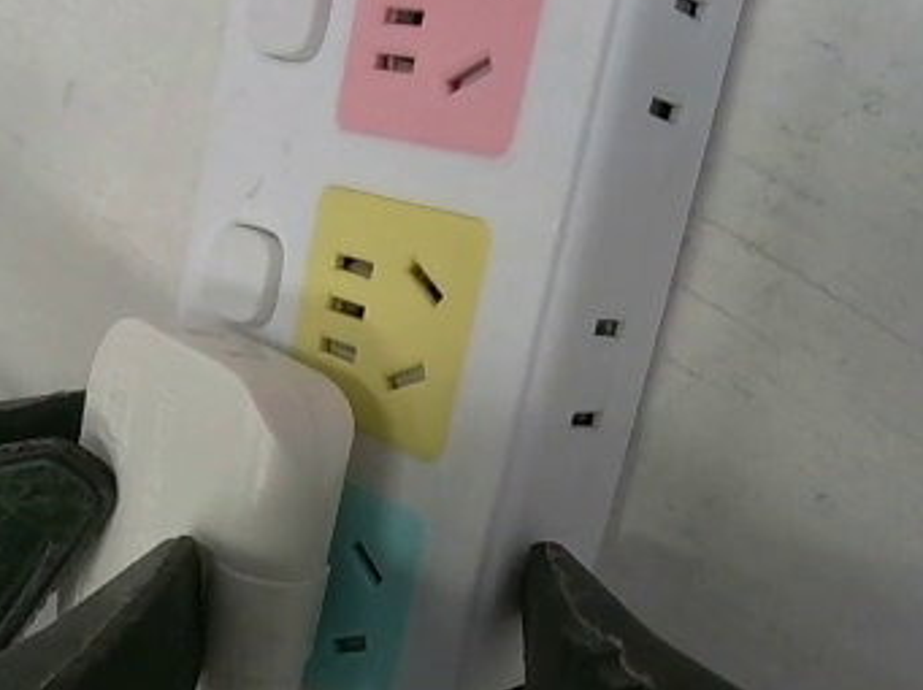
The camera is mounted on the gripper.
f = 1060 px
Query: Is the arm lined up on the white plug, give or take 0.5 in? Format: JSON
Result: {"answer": false}
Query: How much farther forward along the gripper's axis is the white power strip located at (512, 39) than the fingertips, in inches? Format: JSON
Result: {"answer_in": 1.6}
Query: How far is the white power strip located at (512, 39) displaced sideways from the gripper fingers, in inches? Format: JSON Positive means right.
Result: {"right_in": 0.7}
